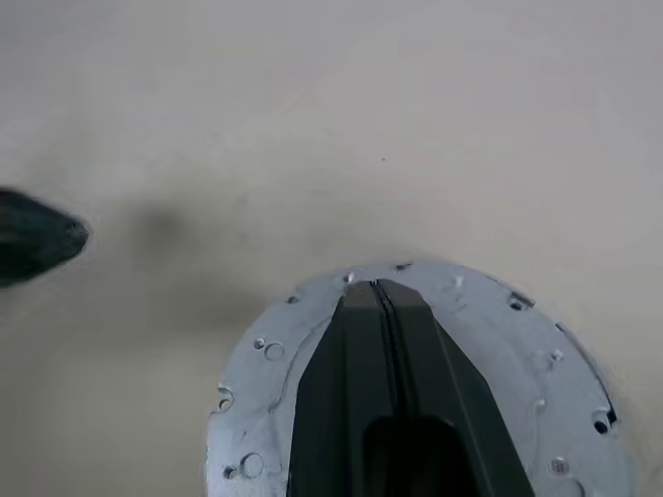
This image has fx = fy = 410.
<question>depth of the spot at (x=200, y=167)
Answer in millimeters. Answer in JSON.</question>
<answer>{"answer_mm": 214}</answer>
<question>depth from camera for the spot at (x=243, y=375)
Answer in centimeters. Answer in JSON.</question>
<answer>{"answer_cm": 9.9}</answer>
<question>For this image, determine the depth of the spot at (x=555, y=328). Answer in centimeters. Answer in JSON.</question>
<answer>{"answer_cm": 10.2}</answer>
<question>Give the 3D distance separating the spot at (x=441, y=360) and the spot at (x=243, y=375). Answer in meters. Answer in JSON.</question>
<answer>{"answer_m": 0.053}</answer>
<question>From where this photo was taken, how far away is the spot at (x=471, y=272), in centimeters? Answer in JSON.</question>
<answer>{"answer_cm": 11.7}</answer>
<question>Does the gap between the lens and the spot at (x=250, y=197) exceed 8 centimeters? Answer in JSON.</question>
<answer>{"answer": true}</answer>
